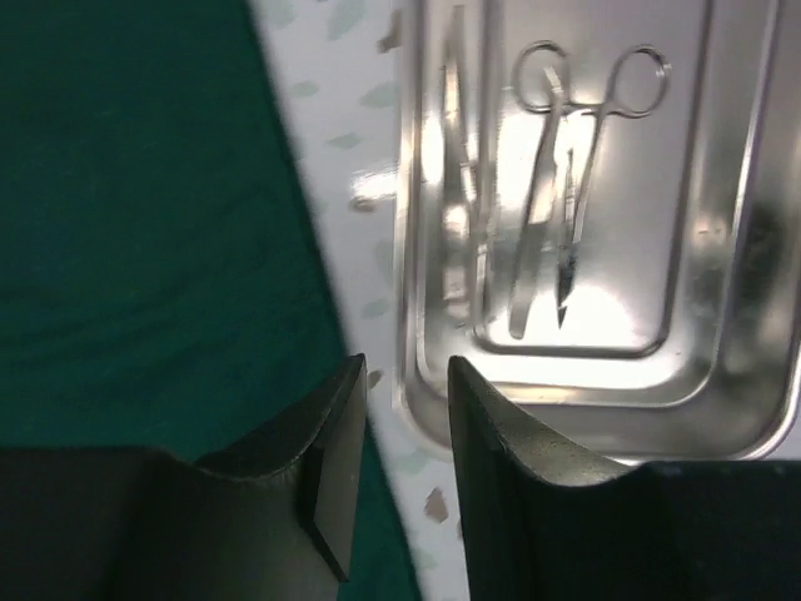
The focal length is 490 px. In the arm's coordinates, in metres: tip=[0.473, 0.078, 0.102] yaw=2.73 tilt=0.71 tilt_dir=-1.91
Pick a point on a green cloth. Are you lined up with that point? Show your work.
Green cloth: at (168, 316)
Where the gripper would land if lowered vertically: (419, 315)
Gap right in the picture ≈ -0.123 m
Gap up in the picture ≈ 0.000 m
Picture right, in the arm's axes = (cos(yaw), sin(yaw)) = (cos(2.73), sin(2.73)) = (-0.916, 0.400)
Picture up, in the arm's axes = (-sin(yaw), cos(yaw)) = (-0.400, -0.916)
Move = gap right × picture right + gap up × picture up = -0.123 × (-0.916, 0.400) + 0.000 × (-0.400, -0.916) = (0.113, -0.049) m
Target = tip + move = (0.473, 0.078) + (0.113, -0.049) = (0.586, 0.029) m
Distance to move = √(0.113² + (-0.049)²) = 0.123 m
Lined up (within 0.02 m)? 0.123 ≥ 0.02, so no
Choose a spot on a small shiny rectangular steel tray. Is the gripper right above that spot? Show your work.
Small shiny rectangular steel tray: at (627, 306)
Where the gripper would land if lowered vertically: (419, 315)
Gap right in the picture ≈ 0.097 m
Gap up in the picture ≈ 0.005 m
Picture right, in the arm's axes = (cos(yaw), sin(yaw)) = (cos(2.73), sin(2.73)) = (-0.916, 0.400)
Picture up, in the arm's axes = (-sin(yaw), cos(yaw)) = (-0.400, -0.916)
Move = gap right × picture right + gap up × picture up = 0.097 × (-0.916, 0.400) + 0.005 × (-0.400, -0.916) = (-0.091, 0.034) m
Target = tip + move = (0.473, 0.078) + (-0.091, 0.034) = (0.382, 0.112) m
Distance to move = √((-0.091)² + 0.034²) = 0.097 m
Lined up (within 0.02 m)? 0.097 ≥ 0.02, so no
